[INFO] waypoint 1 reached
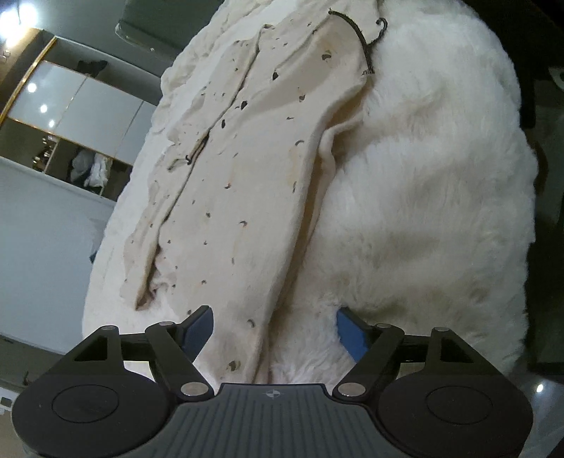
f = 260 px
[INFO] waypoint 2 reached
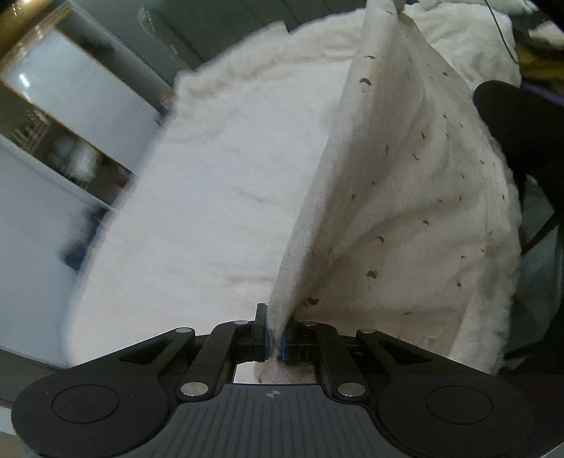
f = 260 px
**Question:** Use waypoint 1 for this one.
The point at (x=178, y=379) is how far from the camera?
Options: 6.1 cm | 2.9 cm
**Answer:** 6.1 cm

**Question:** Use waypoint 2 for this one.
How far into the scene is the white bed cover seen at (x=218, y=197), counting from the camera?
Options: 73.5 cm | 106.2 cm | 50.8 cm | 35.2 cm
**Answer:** 73.5 cm

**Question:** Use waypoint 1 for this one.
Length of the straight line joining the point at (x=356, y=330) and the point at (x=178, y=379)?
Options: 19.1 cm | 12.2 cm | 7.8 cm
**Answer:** 7.8 cm

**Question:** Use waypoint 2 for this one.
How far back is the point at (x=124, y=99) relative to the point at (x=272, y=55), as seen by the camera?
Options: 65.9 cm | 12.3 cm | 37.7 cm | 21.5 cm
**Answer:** 65.9 cm

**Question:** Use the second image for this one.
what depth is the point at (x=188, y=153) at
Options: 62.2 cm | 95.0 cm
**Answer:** 95.0 cm

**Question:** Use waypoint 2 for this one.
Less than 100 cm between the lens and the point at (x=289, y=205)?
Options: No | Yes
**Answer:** Yes

